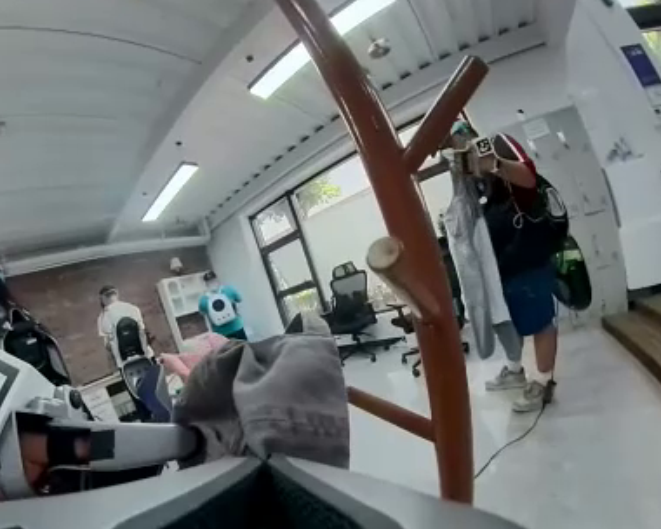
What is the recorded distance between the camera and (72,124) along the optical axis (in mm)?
1469

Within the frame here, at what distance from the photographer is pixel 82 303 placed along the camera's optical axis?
107.47 inches

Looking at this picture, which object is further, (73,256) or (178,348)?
(178,348)

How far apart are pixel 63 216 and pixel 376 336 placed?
14.317 feet

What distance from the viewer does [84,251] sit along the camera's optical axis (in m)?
2.749

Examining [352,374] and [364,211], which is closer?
[352,374]

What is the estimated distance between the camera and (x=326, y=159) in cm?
367.4

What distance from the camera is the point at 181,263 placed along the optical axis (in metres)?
4.298

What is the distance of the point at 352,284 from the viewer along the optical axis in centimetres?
341.9

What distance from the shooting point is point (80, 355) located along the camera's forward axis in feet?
8.048

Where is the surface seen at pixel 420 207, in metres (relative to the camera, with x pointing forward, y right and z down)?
(0.191, 0.063, -0.041)

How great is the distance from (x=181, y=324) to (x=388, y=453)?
3849 millimetres

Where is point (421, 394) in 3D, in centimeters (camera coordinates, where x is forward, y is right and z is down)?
(185.7, 74.1, 95.6)

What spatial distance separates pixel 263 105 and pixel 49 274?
11.889ft

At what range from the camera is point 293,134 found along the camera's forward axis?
338.3cm

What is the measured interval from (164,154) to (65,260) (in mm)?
2145

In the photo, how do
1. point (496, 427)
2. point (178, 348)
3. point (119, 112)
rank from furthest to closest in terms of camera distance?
point (178, 348), point (119, 112), point (496, 427)

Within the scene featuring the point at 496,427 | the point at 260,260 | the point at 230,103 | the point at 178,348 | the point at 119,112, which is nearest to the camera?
the point at 496,427

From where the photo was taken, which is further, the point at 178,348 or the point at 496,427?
the point at 178,348

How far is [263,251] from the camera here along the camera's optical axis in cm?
458.8

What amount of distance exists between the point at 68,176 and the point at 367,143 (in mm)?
3245

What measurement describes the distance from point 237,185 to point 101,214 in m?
2.084

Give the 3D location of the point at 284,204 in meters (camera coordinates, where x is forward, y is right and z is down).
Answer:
(4.300, -0.725, -0.992)
